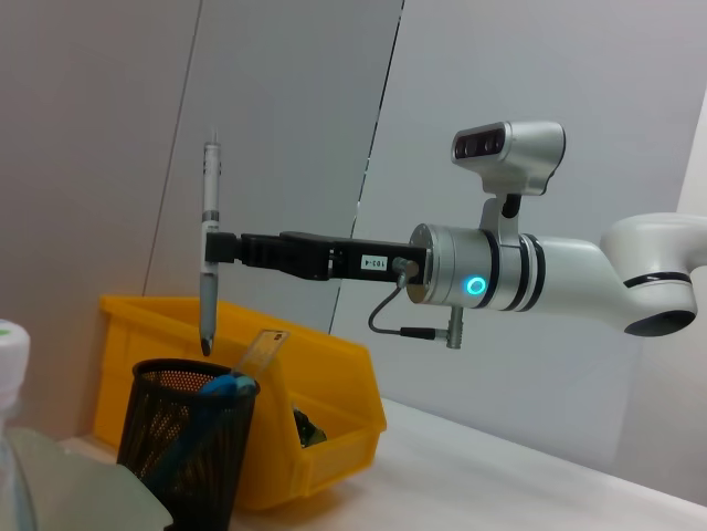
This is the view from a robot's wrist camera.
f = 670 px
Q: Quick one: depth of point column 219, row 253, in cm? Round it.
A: Its depth is about 48 cm.
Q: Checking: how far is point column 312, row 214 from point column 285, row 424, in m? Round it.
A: ~0.42 m
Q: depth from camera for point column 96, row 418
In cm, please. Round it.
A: I'd estimate 57 cm.
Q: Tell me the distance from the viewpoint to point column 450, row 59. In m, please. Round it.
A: Depth: 0.92 m.
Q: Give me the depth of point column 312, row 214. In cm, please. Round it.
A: It's 84 cm away.
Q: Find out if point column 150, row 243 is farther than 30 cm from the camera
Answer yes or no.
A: Yes
